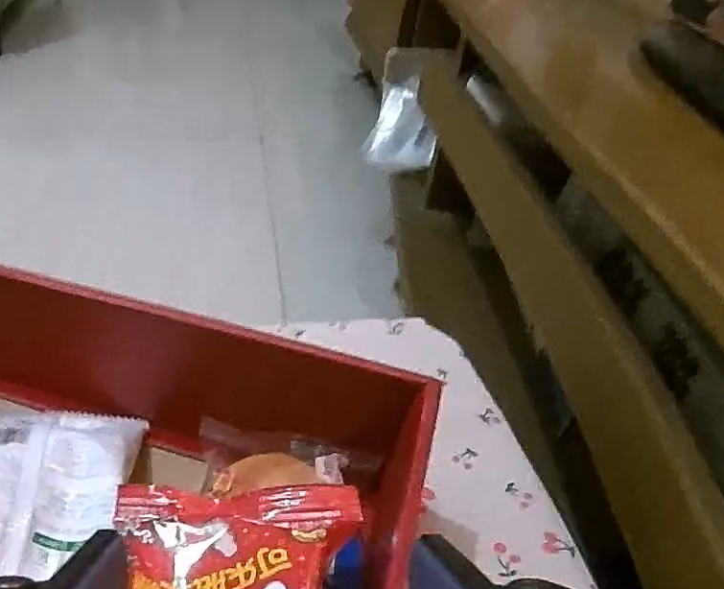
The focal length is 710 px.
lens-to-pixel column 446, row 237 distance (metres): 0.785
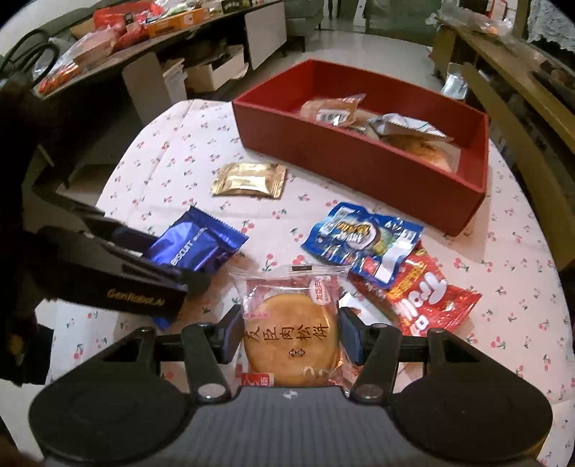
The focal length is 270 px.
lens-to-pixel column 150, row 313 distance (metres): 0.120
